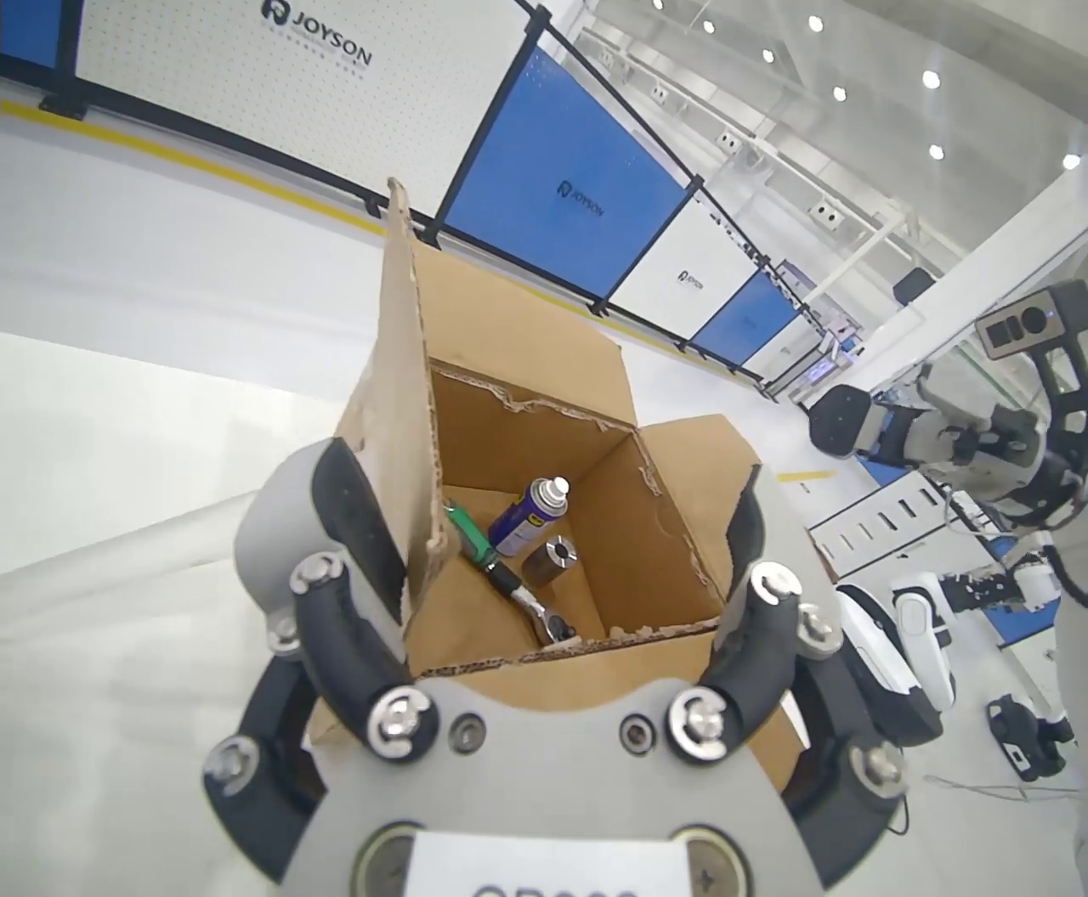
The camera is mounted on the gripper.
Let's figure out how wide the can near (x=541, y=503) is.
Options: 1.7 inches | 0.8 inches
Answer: 1.7 inches
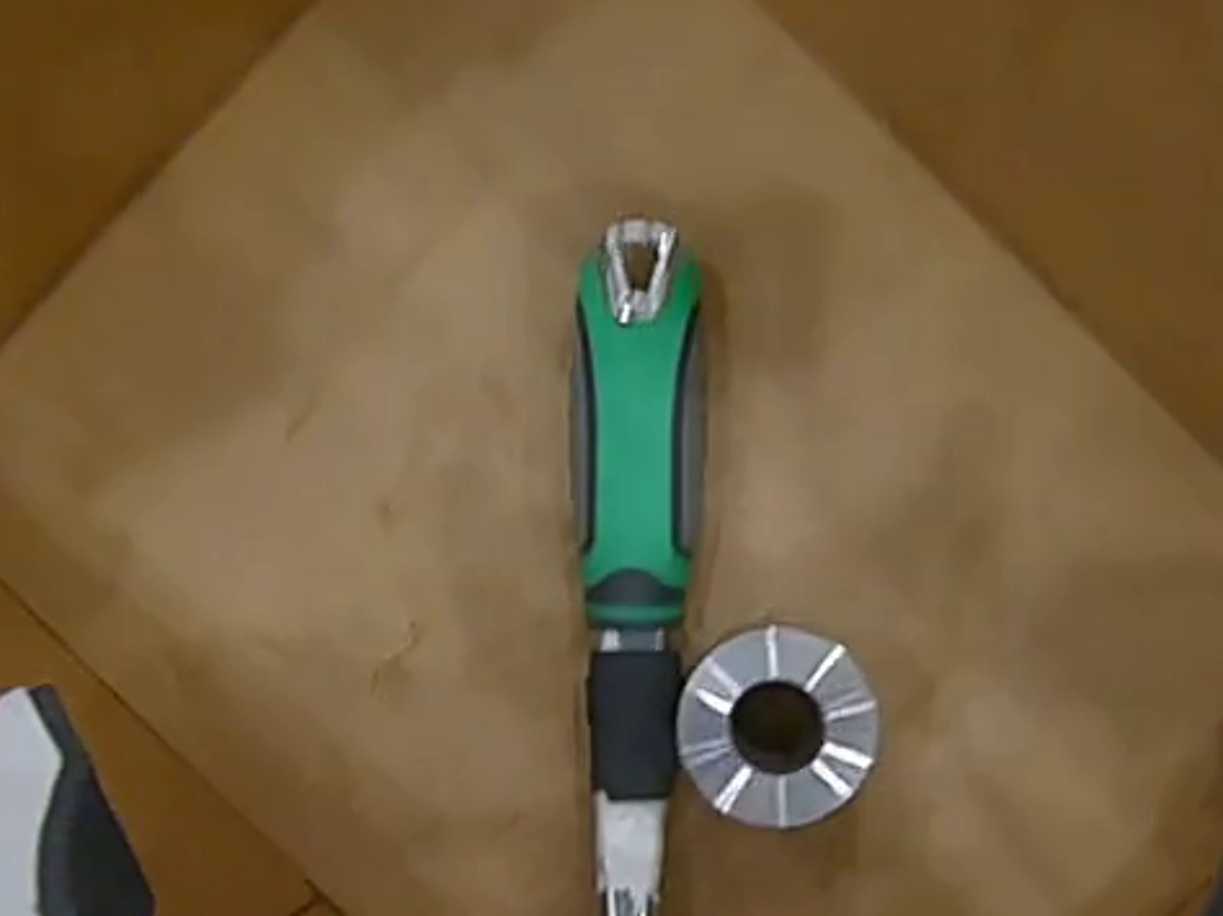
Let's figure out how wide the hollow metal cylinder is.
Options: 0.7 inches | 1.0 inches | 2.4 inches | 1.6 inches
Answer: 1.6 inches
